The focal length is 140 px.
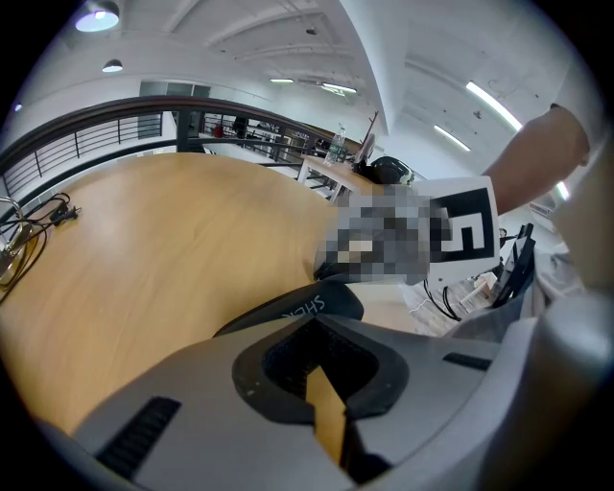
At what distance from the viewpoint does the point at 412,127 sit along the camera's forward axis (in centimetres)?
333.0

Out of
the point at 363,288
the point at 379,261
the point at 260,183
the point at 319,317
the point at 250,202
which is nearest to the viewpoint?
the point at 319,317

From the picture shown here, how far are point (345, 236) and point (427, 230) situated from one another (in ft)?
0.278

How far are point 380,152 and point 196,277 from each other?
597.4cm

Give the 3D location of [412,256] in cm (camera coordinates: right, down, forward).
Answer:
(10.6, 1.2, 13.0)

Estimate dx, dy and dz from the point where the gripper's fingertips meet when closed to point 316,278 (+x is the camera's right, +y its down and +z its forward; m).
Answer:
(0.001, -0.008, 0.082)

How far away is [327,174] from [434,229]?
1061 mm

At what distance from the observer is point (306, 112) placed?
4.161m

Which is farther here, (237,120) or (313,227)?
(237,120)

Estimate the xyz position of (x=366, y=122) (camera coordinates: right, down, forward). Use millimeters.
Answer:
(1881, -4100, 3756)

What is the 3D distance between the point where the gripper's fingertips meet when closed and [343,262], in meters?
0.078

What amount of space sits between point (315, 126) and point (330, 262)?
6.178 m

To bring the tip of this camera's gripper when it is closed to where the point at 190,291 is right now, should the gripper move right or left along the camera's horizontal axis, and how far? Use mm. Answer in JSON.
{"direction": "left", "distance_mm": 142}

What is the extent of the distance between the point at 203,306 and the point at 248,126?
4.540 m

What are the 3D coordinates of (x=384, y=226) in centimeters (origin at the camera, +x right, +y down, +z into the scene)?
(7.8, -1.9, 14.0)

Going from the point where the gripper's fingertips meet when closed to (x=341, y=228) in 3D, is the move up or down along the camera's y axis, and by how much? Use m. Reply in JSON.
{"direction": "up", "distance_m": 0.073}

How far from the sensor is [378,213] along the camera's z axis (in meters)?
0.139

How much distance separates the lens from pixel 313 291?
0.134 m

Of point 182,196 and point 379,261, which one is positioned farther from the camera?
point 182,196

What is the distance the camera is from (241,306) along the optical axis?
14.5 centimetres

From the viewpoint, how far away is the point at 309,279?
20.8 centimetres

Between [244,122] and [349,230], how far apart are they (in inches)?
178.51

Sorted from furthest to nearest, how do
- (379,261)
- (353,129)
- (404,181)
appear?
(353,129) → (404,181) → (379,261)

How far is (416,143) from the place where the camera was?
3.501 meters

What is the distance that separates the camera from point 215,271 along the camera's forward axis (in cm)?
16.1

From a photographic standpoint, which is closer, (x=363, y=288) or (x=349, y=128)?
(x=363, y=288)

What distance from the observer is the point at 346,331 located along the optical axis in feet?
0.241
